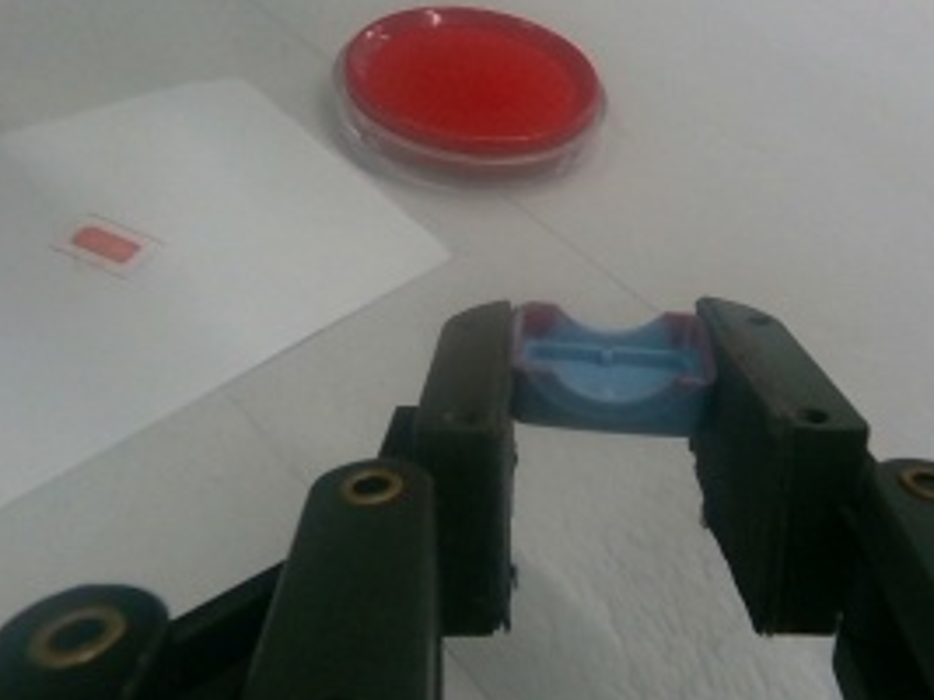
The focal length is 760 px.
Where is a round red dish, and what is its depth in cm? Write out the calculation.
Position in the image: (470, 85)
Opposite edges: (344, 85), (599, 85)
Size in the image = 599 − 344 = 255 px
Real size ≈ 7.3 cm
Distance from the camera = focal length × real size ÷ size in the image = 760 × 7.3 ÷ 255 = 21.8 cm
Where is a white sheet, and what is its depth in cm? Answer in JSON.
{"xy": [1, 348], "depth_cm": 15.1}
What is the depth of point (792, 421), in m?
0.069
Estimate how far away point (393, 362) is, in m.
0.165
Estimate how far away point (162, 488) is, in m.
0.137
